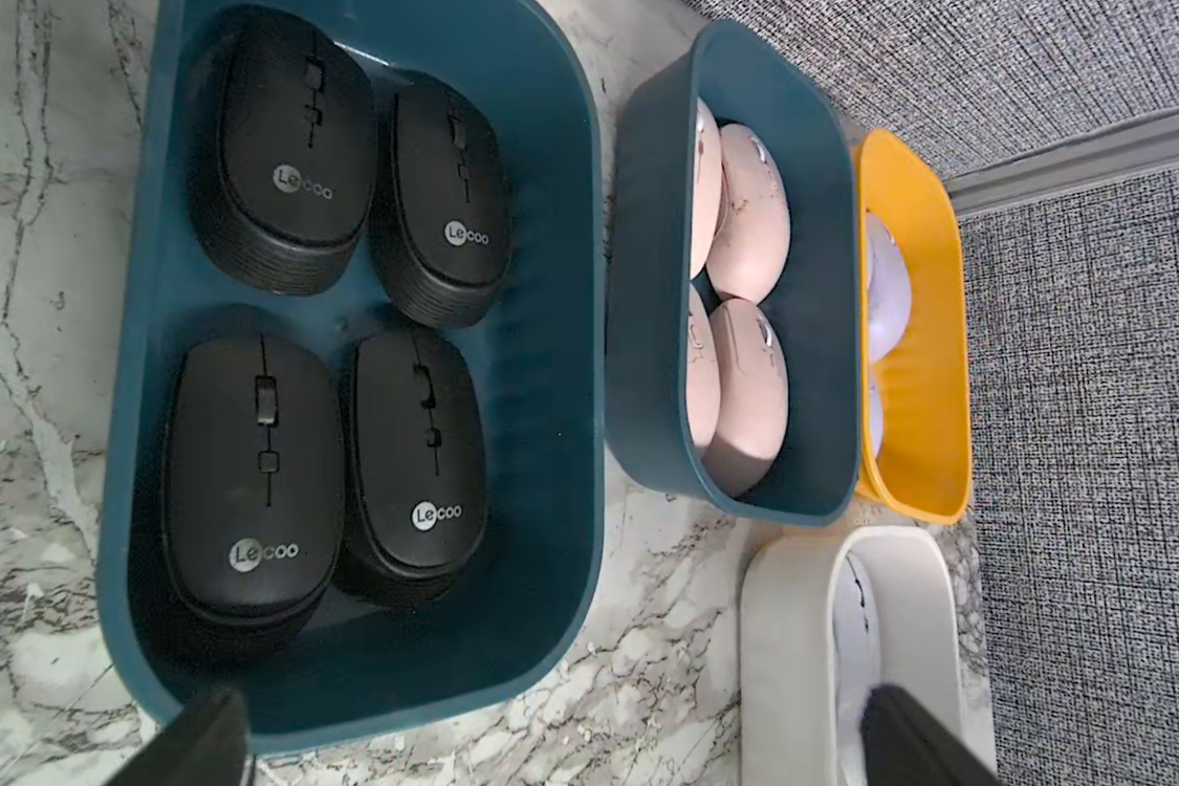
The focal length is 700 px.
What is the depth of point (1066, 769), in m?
0.64
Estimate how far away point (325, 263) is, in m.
0.25
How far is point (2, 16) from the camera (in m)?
0.21
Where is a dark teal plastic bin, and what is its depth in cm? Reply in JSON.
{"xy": [732, 70], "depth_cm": 39.1}
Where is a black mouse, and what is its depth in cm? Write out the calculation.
Location: (291, 145)
Edges: (251, 285), (328, 39)
Size in pixels = sqrt((328 - 251)**2 + (285 - 39)**2) = 258 px
Physical size ~ 9.4 cm
Depth = focal length * physical size / size in pixels = 700 * 9.4 / 258 = 25.5 cm
